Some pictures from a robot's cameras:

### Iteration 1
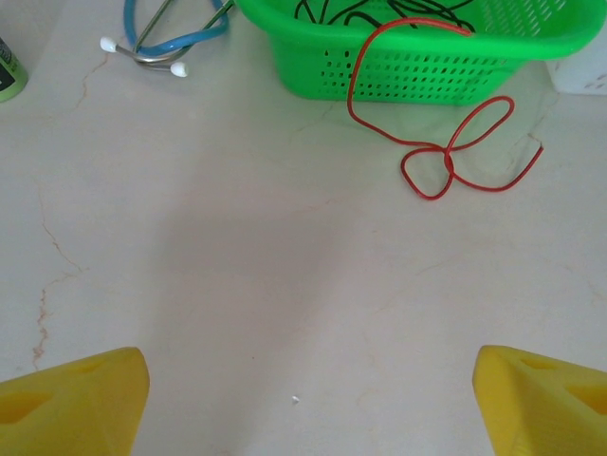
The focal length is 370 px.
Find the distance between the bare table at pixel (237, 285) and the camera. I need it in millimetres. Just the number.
260
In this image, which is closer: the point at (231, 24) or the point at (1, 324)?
point at (1, 324)
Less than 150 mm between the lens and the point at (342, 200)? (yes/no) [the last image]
No.
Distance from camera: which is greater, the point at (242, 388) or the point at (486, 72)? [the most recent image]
point at (486, 72)

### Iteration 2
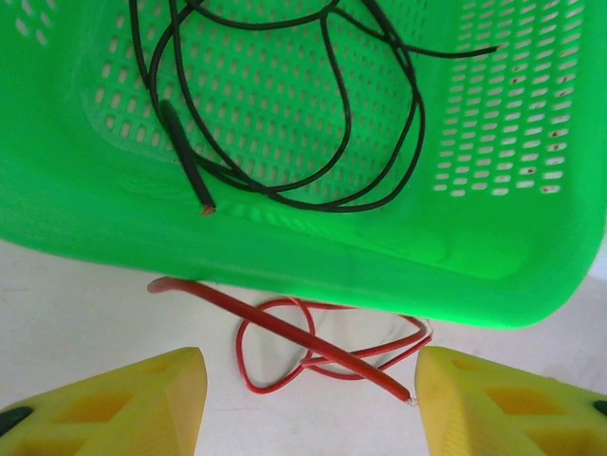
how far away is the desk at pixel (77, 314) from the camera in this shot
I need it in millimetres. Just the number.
159
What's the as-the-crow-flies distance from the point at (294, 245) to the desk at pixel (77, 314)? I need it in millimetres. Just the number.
116
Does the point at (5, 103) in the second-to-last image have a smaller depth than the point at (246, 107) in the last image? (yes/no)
No.
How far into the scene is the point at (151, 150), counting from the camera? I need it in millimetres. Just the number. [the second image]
169
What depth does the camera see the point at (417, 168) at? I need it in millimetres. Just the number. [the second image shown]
232
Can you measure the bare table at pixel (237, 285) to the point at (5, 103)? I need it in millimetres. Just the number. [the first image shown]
252
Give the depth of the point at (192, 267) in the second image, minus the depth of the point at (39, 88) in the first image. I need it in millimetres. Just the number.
-227
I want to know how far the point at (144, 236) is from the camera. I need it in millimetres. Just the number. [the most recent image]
83
